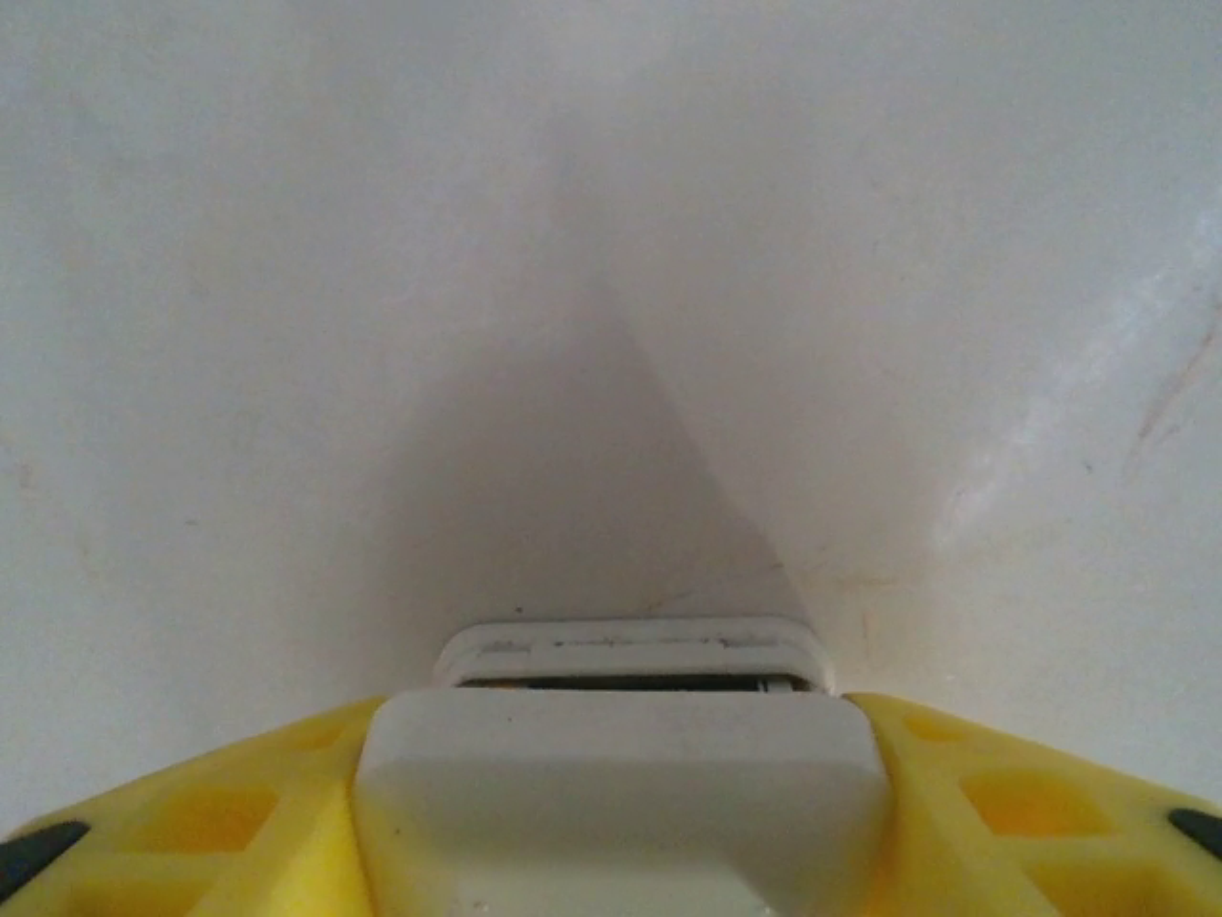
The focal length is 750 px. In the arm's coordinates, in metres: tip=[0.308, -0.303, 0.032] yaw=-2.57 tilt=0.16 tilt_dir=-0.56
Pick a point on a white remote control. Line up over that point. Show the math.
White remote control: pixel (631, 654)
Going straight down, the gripper lands at: (624, 736)
Error right in the image: about 0.000 m
Error up in the image: about 0.008 m
Image right, in the arm's axes = (cos(yaw), sin(yaw)) = (cos(-2.57), sin(-2.57)) = (-0.841, -0.541)
Image up, in the arm's axes = (-sin(yaw), cos(yaw)) = (0.541, -0.841)
Move = error right * image right + error up * image up = 0.000 * (-0.841, -0.541) + 0.008 * (0.541, -0.841) = (0.004, -0.007) m
Target = tip + move = (0.308, -0.303) + (0.004, -0.007) = (0.312, -0.310) m
Distance to move = sqrt(0.004^2 + (-0.007)^2) = 0.008 m
Lined up to begin with (within 0.02 m)? 0.008 < 0.02, so yes
